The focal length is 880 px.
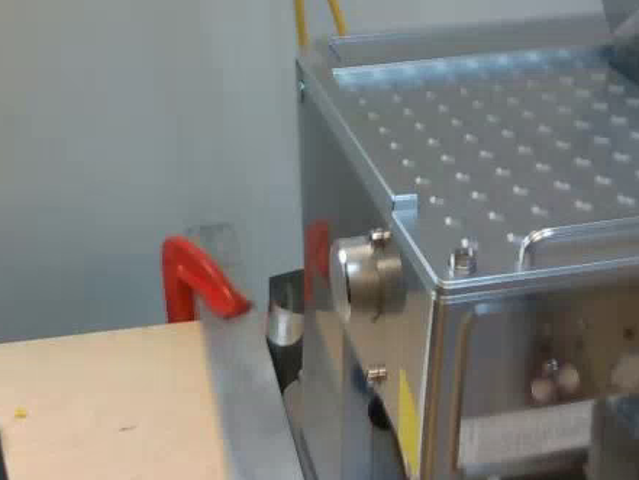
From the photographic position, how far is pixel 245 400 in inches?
26.03

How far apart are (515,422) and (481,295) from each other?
2.54 inches

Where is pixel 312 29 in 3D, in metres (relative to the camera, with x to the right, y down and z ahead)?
(-0.007, -0.199, 0.845)

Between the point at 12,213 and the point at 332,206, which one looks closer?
the point at 332,206

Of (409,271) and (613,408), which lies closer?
(613,408)

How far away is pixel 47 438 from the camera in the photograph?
0.694 meters

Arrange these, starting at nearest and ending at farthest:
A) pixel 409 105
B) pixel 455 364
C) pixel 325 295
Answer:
pixel 455 364 → pixel 409 105 → pixel 325 295

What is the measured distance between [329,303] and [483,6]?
1.642ft

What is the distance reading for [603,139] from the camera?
394 millimetres

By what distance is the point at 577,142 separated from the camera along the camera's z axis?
39.2 cm

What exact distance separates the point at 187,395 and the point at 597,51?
0.433 metres

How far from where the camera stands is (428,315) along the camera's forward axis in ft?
1.010

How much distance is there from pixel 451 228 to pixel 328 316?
16.7 centimetres

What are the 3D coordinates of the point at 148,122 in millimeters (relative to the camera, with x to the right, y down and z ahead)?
(-166, -114, 851)

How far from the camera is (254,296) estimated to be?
2.640 feet

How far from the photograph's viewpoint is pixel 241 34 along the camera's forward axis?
0.829 metres

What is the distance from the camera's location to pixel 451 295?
30.1 centimetres

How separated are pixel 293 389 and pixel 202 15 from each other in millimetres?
364

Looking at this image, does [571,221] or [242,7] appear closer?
[571,221]

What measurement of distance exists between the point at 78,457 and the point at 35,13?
1.276ft

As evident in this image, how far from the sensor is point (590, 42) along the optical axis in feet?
1.590

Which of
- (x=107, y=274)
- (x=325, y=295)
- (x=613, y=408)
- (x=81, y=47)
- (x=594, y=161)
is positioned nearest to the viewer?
(x=613, y=408)

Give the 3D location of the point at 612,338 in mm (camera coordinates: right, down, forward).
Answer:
(107, 36, 327)
